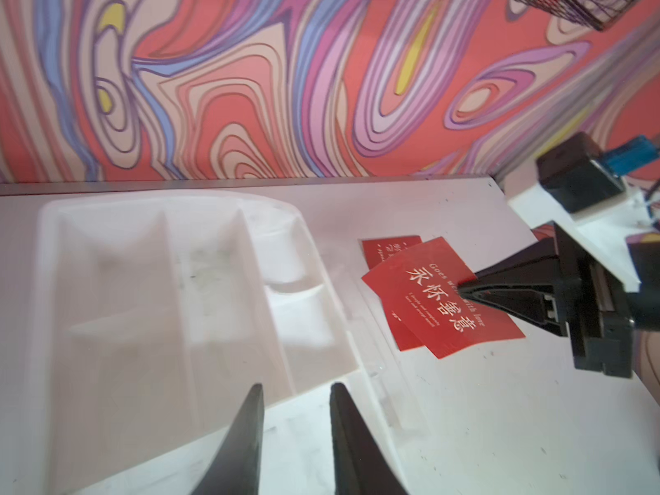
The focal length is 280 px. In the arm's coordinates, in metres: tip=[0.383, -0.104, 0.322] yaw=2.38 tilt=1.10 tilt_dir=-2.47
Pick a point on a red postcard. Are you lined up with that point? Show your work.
Red postcard: at (415, 281)
Where the gripper would land if it went straight down: (233, 437)
Gap right in the image ≈ 0.157 m
Gap up in the image ≈ 0.121 m
Image right, in the arm's axes = (cos(yaw), sin(yaw)) = (cos(2.38), sin(2.38)) = (-0.724, 0.690)
Image up, in the arm's axes = (-sin(yaw), cos(yaw)) = (-0.690, -0.724)
Move = gap right × image right + gap up × image up = 0.157 × (-0.724, 0.690) + 0.121 × (-0.690, -0.724) = (-0.197, 0.021) m
New position = tip + move = (0.383, -0.104) + (-0.197, 0.021) = (0.186, -0.083) m
Distance to move = √((-0.197)² + 0.021²) = 0.198 m
Lined up (within 0.02 m)? 0.198 ≥ 0.02, so no
